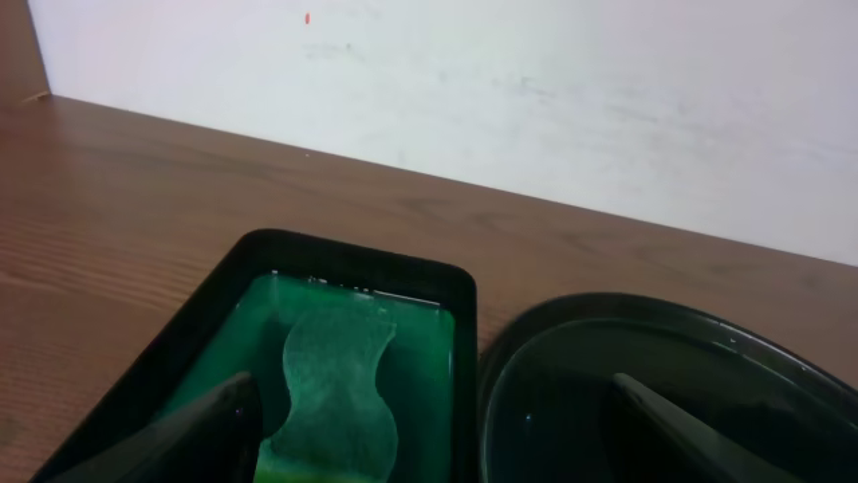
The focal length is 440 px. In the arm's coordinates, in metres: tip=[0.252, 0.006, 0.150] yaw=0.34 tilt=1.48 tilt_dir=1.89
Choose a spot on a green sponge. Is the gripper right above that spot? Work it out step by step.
Green sponge: at (335, 442)
Where the gripper would land: below the picture
Error right in the picture: about -0.021 m
Error up in the picture: about 0.074 m
Picture right, in the arm's axes = (cos(yaw), sin(yaw)) = (cos(0.34), sin(0.34)) = (0.943, 0.333)
Picture up, in the arm's axes = (-sin(yaw), cos(yaw)) = (-0.333, 0.943)
Move = error right * picture right + error up * picture up = -0.021 * (0.943, 0.333) + 0.074 * (-0.333, 0.943) = (-0.044, 0.063) m
New position = tip + move = (0.252, 0.006) + (-0.044, 0.063) = (0.208, 0.069) m
Length of the move = sqrt((-0.044)^2 + 0.063^2) = 0.077 m
Lined up (within 0.02 m)? 0.077 >= 0.02, so no
